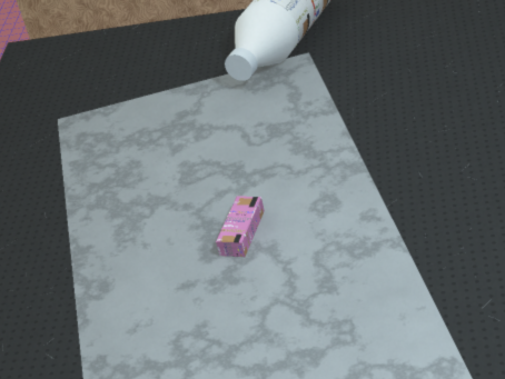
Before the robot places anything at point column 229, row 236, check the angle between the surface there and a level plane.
2 degrees
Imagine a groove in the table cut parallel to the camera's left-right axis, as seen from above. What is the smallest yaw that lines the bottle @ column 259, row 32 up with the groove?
65 degrees
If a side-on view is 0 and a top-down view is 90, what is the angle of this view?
36 degrees
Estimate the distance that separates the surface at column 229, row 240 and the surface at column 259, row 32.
28.3cm
